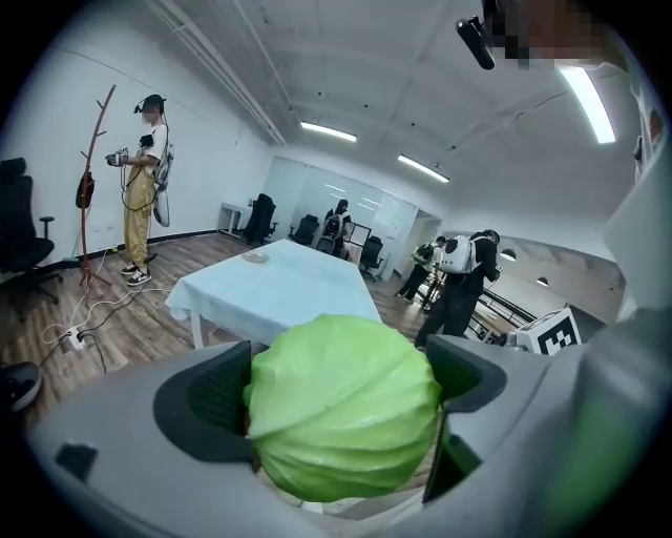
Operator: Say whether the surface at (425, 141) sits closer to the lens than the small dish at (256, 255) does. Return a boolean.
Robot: False
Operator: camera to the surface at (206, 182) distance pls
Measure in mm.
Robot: ~2299mm
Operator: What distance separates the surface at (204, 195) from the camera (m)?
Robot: ~2.385m
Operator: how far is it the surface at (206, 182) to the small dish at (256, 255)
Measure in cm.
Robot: ~293.8cm
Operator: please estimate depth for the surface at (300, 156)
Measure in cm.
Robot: ~388.7cm
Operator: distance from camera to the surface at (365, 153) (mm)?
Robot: ~3853mm
